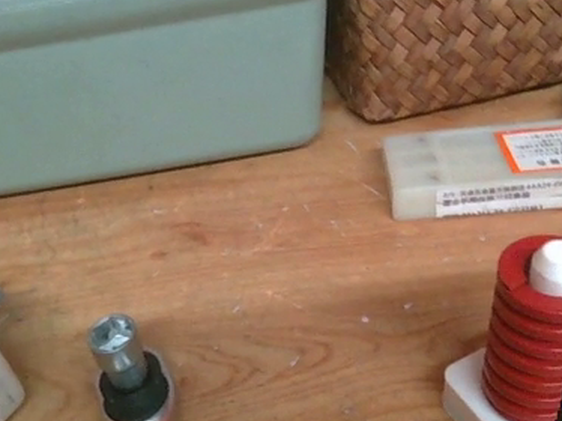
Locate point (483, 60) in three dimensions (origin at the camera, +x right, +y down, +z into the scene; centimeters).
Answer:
(11.1, -8.2, 32.1)

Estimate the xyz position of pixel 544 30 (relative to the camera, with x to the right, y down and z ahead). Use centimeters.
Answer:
(14.3, -9.7, 31.7)

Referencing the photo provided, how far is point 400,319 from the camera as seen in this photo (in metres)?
0.232

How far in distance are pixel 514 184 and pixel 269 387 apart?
0.461ft

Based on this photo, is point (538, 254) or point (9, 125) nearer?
point (538, 254)

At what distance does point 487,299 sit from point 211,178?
0.156m

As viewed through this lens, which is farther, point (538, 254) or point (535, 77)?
point (535, 77)

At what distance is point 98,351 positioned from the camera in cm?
19.0

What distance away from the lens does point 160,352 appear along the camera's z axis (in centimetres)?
23.2

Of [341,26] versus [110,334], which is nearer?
[110,334]

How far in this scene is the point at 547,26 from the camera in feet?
1.037

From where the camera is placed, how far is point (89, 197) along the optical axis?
0.318 metres

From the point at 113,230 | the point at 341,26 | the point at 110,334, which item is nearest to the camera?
the point at 110,334

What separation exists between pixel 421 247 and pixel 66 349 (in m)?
0.157

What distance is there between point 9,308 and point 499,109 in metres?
0.280

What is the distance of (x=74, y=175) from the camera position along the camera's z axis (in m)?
0.315

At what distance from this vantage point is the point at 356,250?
10.42 inches

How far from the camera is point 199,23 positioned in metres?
0.262

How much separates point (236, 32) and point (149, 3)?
4.1 cm

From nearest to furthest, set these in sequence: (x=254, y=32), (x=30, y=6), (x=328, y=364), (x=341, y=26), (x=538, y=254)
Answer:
(x=538, y=254)
(x=328, y=364)
(x=30, y=6)
(x=254, y=32)
(x=341, y=26)

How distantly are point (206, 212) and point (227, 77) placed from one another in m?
0.068

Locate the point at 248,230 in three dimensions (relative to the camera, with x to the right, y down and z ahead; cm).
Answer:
(-1.6, 1.0, 28.3)

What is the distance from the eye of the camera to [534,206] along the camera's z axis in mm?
269
